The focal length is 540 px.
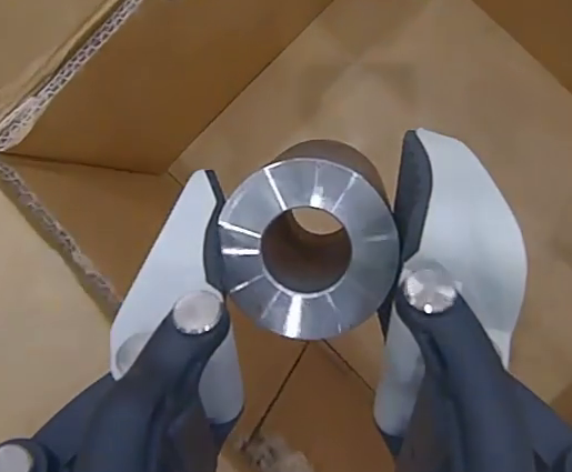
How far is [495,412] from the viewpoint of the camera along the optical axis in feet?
0.244

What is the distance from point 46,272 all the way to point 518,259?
170 mm

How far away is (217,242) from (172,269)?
0.012m

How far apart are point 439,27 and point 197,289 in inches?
11.16

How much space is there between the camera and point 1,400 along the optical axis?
209 millimetres

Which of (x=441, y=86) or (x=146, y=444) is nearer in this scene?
(x=146, y=444)

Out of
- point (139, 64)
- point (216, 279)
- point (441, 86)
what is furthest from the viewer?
point (441, 86)

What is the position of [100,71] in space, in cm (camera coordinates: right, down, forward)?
(-7.7, -6.5, 21.8)

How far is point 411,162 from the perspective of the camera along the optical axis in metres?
0.116

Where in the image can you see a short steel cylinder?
(309,251)

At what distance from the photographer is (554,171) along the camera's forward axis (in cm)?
31.4

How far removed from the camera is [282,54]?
13.43 inches

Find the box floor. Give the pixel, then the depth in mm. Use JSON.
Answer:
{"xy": [412, 52], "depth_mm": 325}

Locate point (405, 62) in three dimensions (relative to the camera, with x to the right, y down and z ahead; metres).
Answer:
(0.074, -0.106, 0.326)

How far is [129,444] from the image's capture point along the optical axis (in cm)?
7.3

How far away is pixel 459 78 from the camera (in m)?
0.320

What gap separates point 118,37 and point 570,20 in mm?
208

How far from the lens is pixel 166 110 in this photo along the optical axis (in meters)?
0.289
